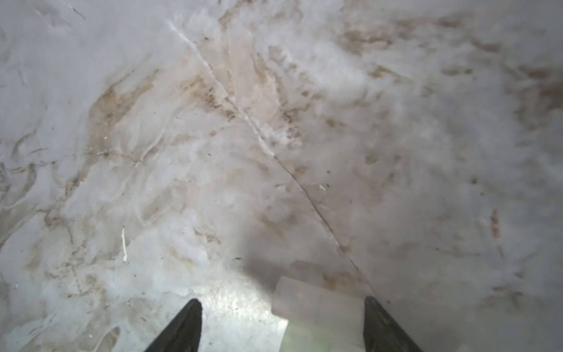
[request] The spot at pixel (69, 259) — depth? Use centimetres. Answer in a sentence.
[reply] The estimated depth of the spot at pixel (69, 259) from the camera is 15.0 cm.
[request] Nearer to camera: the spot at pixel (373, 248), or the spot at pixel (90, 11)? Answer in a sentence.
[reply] For the spot at pixel (373, 248) versus the spot at pixel (90, 11), closer to the camera is the spot at pixel (373, 248).
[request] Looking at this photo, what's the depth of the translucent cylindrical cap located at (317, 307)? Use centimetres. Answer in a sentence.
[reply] From the lens, the translucent cylindrical cap located at (317, 307) is about 10.3 cm away.
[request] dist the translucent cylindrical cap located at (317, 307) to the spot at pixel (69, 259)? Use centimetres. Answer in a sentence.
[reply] The estimated distance from the spot at pixel (69, 259) to the translucent cylindrical cap located at (317, 307) is 16.0 cm.
